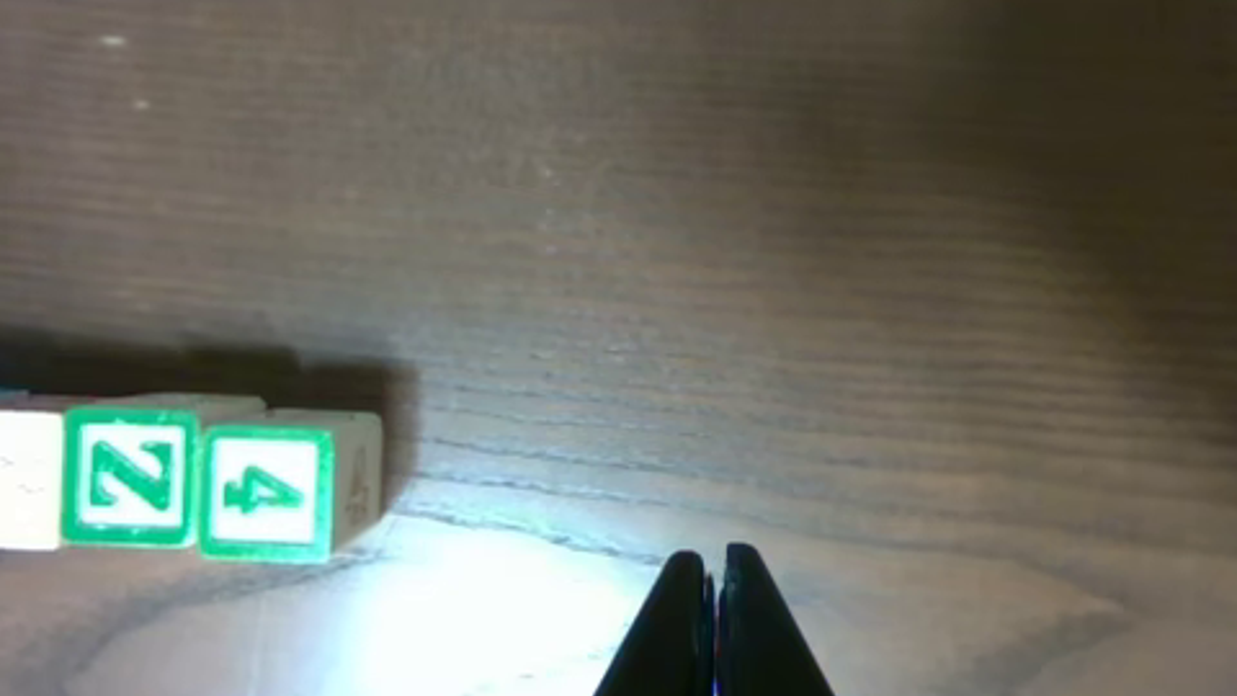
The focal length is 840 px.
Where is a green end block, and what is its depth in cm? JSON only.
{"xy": [269, 462], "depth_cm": 18.2}
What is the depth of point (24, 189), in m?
0.212
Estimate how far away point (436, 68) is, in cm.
21.3
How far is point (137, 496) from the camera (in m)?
0.182
